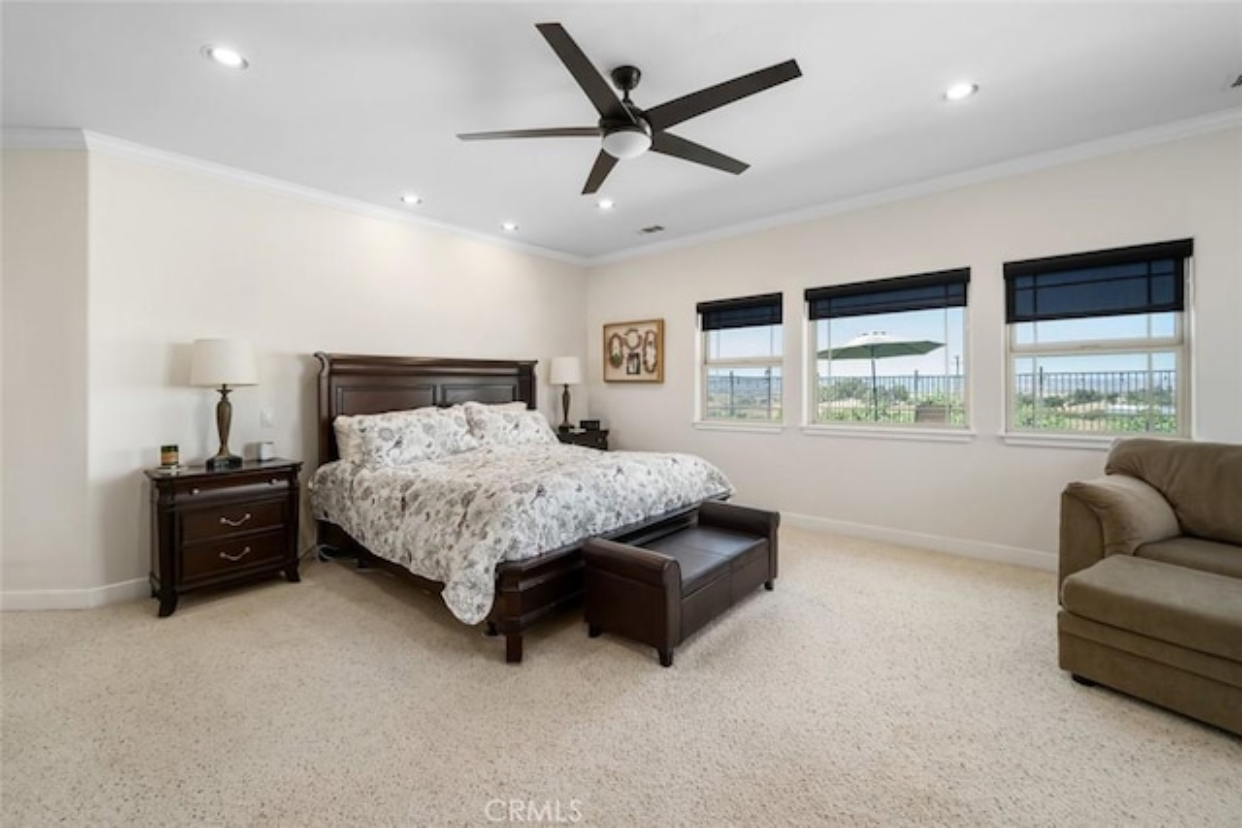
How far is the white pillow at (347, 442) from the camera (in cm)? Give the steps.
Opposite edges: (350, 415), (345, 461)
Actual size ≈ 34.4 cm
Size in the image = sqrt((350 - 345)^2 + (461 - 415)^2) = 46 px
Focal length ≈ 520 px
Depth = focal length * actual size / size in the image = 520 * 34.4 / 46 = 388.9 cm
